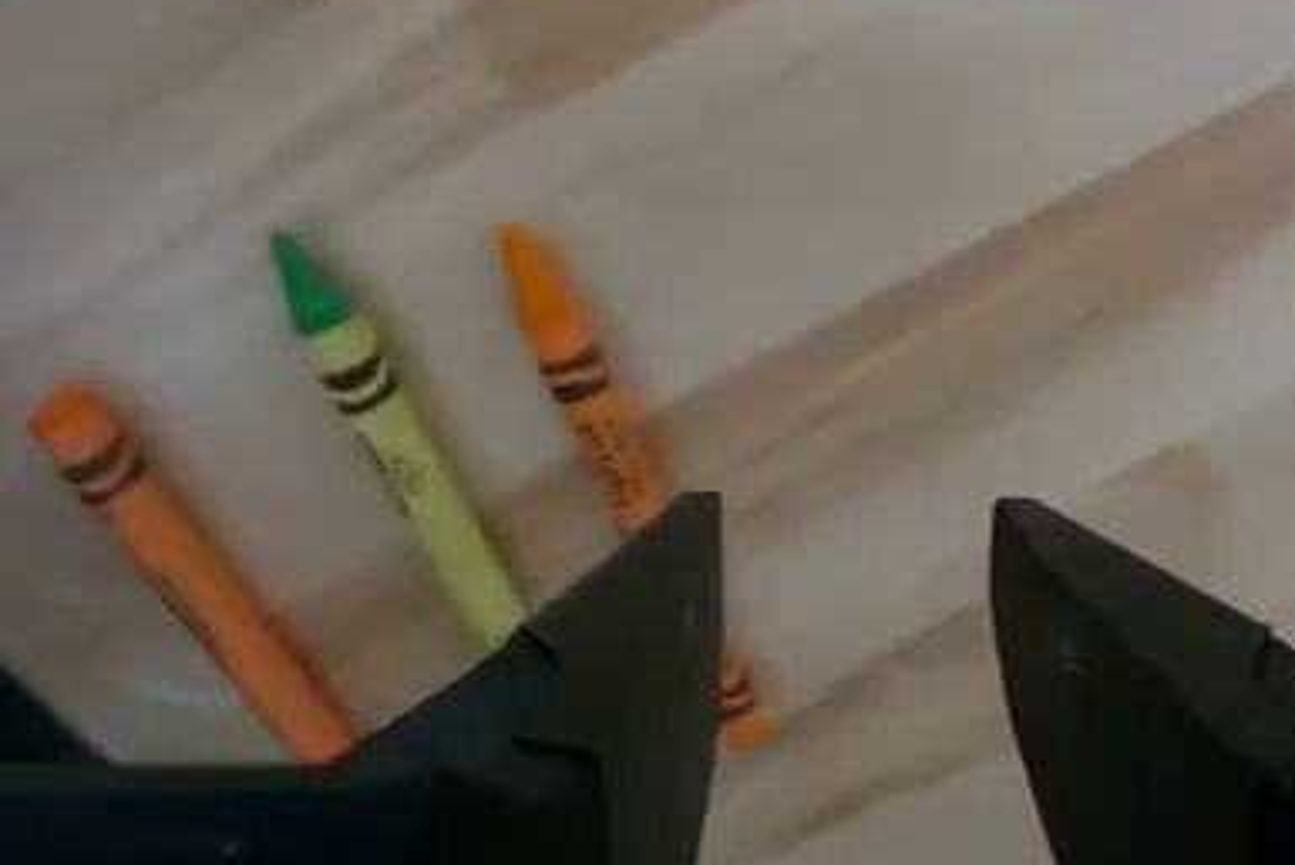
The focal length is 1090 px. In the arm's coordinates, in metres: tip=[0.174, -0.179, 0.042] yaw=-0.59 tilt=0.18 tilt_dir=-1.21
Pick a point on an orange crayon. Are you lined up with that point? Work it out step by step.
Orange crayon: at (75, 425)
Where the gripper would land: (785, 337)
Error right in the picture ~ -0.095 m
Error up in the picture ~ -0.006 m
Picture right, in the arm's axes = (cos(yaw), sin(yaw)) = (cos(-0.59), sin(-0.59)) = (0.831, -0.556)
Picture up, in the arm's axes = (-sin(yaw), cos(yaw)) = (0.556, 0.831)
Move = error right * picture right + error up * picture up = -0.095 * (0.831, -0.556) + (-0.006) * (0.556, 0.831) = (-0.082, 0.048) m
Goal = tip + move = (0.174, -0.179) + (-0.082, 0.048) = (0.092, -0.131) m
Length of the move = sqrt((-0.082)**2 + 0.048**2) = 0.095 m
Lined up (within 0.02 m)? 0.095 >= 0.02, so no
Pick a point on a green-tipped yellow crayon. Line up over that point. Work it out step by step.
Green-tipped yellow crayon: at (354, 365)
Where the gripper would land: (785, 337)
Error right in the picture ~ -0.057 m
Error up in the picture ~ 0.001 m
Picture right, in the arm's axes = (cos(yaw), sin(yaw)) = (cos(-0.59), sin(-0.59)) = (0.831, -0.556)
Picture up, in the arm's axes = (-sin(yaw), cos(yaw)) = (0.556, 0.831)
Move = error right * picture right + error up * picture up = -0.057 * (0.831, -0.556) + 0.001 * (0.556, 0.831) = (-0.047, 0.033) m
Goal = tip + move = (0.174, -0.179) + (-0.047, 0.033) = (0.127, -0.146) m
Length of the move = sqrt((-0.047)**2 + 0.033**2) = 0.057 m
Lined up to begin with (within 0.02 m)? 0.057 >= 0.02, so no
